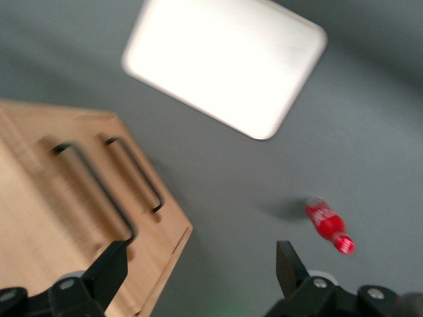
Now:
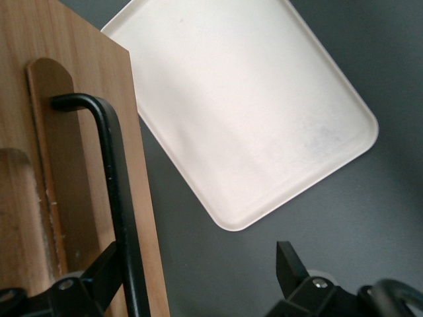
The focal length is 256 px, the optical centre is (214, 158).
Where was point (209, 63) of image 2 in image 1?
[208, 43]
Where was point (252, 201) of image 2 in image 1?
[272, 116]
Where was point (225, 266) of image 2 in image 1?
[274, 166]
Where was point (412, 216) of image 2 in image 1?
[370, 78]
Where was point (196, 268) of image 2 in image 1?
[256, 177]
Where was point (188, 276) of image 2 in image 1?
[253, 185]
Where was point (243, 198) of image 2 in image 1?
[266, 116]
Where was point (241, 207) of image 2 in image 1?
[267, 122]
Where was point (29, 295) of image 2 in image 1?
on the gripper
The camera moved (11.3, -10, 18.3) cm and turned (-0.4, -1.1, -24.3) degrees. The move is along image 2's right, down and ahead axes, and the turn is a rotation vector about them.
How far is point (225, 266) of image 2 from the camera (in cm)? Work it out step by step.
In image 1: (274, 166)
Lens distortion: small
Without the rotation = (274, 166) rotated by (0.4, 1.1, 24.3) degrees = (271, 189)
Shift in y = 189 - 266 = -77 px
Pixels from centre = 189 - 158 = 31 px
Depth = (focal length * move down - pixels from centre * move ahead) / shift = (256 * (-10) - 31 * 18.3) / (-77) = (-2560 - 567.3) / (-77) = -3127.3 / (-77) = 40.6 cm
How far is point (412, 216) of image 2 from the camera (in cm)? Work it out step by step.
In image 1: (370, 78)
Lens distortion: small
Without the rotation = (370, 78) rotated by (0.4, 1.1, 24.3) degrees = (397, 148)
Shift in y = 148 - 216 = -68 px
Pixels from centre = 148 - 158 = -10 px
Depth = (focal length * move down - pixels from centre * move ahead) / shift = (256 * (-10) - (-10) * 18.3) / (-68) = (-2560 - (-183)) / (-68) = -2377 / (-68) = 35.0 cm
